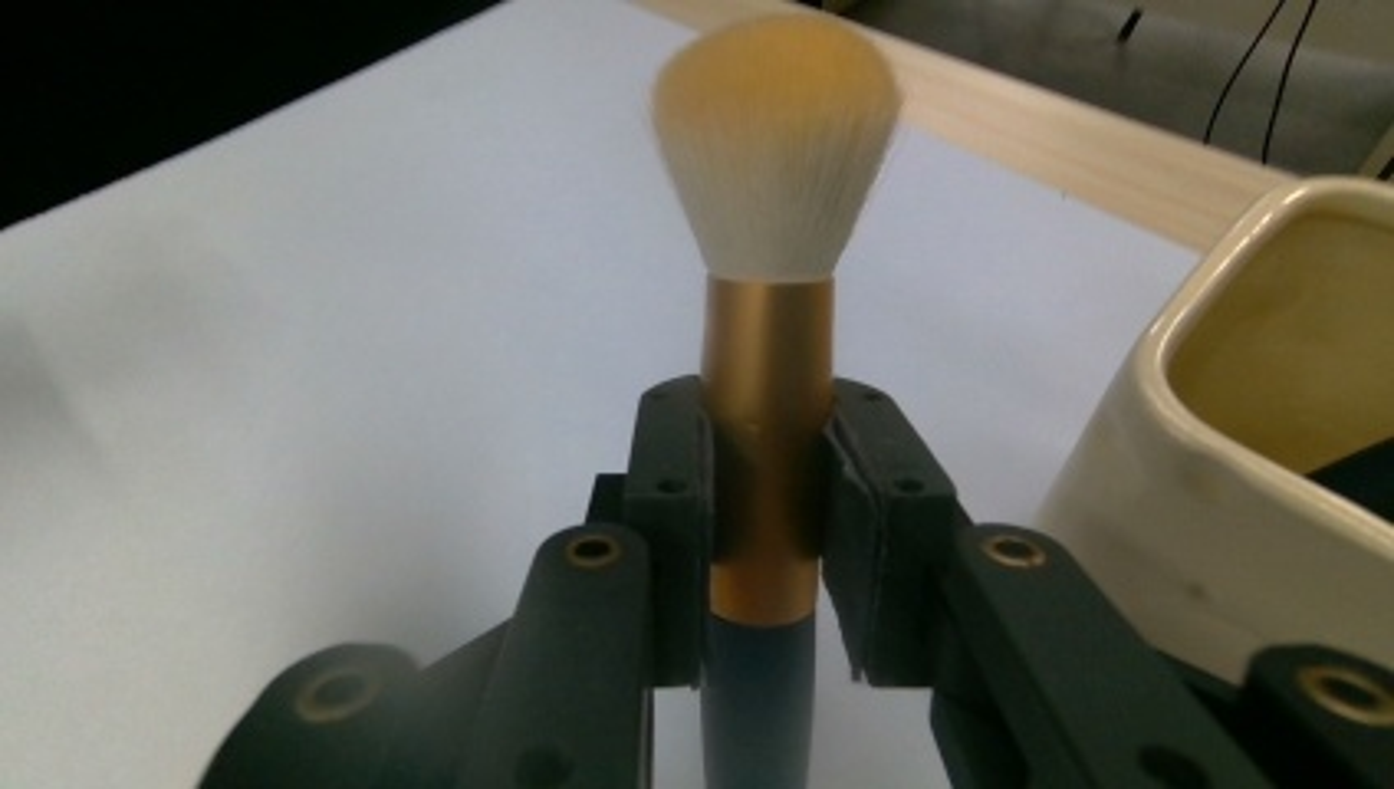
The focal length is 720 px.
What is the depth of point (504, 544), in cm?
23.3
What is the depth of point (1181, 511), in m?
0.116
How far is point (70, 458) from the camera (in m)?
0.280
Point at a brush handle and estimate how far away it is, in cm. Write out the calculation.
Location: (757, 678)
Opposite edges: (701, 701), (810, 701)
Apparent size = 810 - 701 = 109 px
Real size ~ 1.4 cm
Distance from the camera = focal length * real size / apparent size = 720 * 1.4 / 109 = 9.2 cm
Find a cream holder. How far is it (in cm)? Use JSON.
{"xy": [1241, 563], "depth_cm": 11.3}
